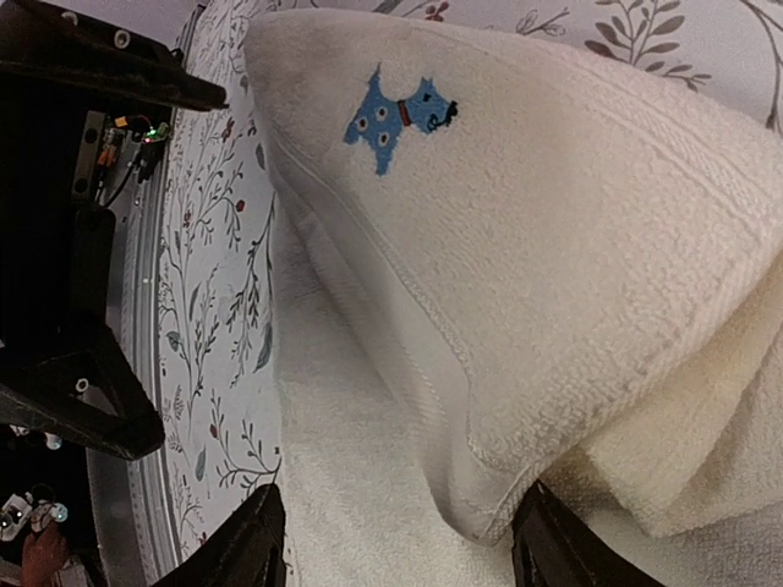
What's the approach distance from the fingertips to the cream towel at pixel (556, 251)? Answer in a sentence.
Ignoring sideways offset, the cream towel at pixel (556, 251) is ahead of the fingertips along the gripper's axis by 17 millimetres.
In the image from the wrist camera, what shift lines the gripper up on the cream towel at pixel (556, 251)? Answer in a sentence.
Pointing the fingers straight at the cream towel at pixel (556, 251) calls for a shift of 33 millimetres right and 59 millimetres up.
